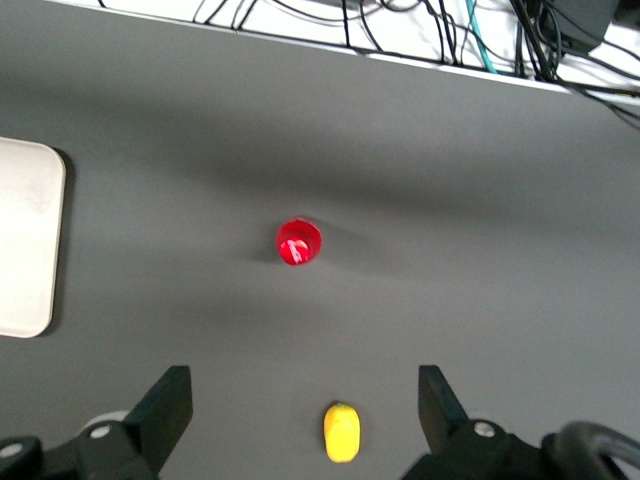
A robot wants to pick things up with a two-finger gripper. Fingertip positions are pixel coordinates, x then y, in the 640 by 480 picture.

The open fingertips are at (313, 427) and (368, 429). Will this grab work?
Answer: Yes

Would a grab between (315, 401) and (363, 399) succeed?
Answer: No

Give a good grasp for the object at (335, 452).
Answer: [[317, 427], [364, 426]]

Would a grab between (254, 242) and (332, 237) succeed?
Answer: Yes

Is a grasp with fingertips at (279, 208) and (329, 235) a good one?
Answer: No

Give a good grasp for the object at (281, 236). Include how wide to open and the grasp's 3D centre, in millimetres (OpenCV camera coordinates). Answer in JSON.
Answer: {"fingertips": [[270, 228], [321, 251]], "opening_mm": 55, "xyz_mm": [-28, 0, 380]}

